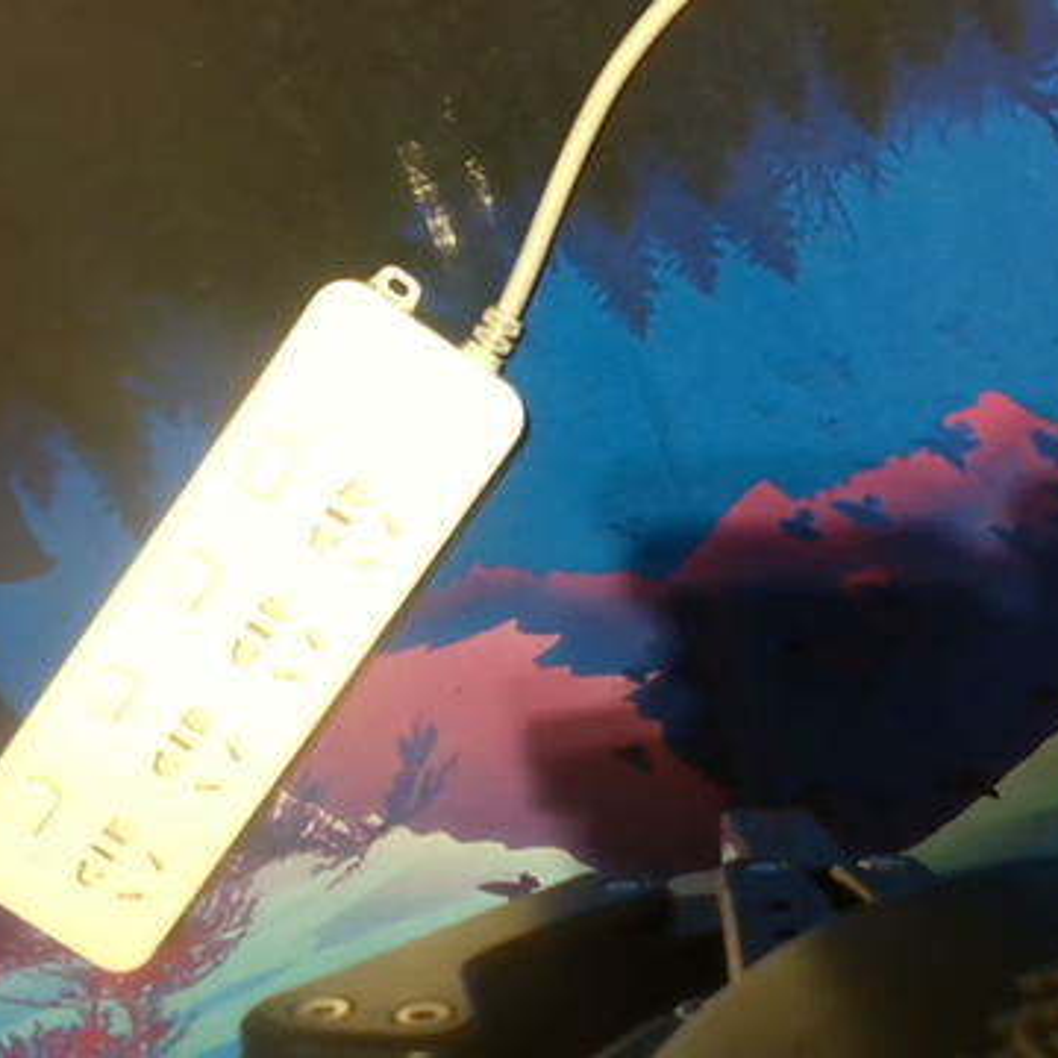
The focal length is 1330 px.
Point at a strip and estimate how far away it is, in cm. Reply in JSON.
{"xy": [236, 624], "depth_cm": 41.0}
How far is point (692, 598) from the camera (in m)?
0.426
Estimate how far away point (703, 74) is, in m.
0.403
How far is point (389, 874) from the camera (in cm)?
44.2
